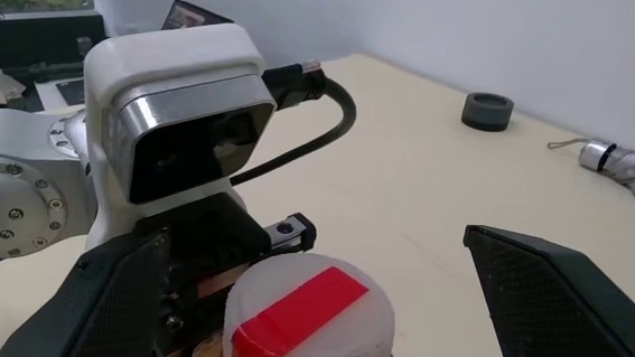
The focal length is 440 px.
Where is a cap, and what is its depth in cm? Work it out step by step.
Position in the image: (307, 340)
Edge pixels: (223, 341), (392, 341)
Size in pixels = 392 − 223 = 169 px
True size ≈ 3.9 cm
Depth = focal length × true size / size in pixels = 440 × 3.9 / 169 = 10.2 cm
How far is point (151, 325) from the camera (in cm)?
8.7
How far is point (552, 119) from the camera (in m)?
0.641
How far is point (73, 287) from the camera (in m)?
0.070
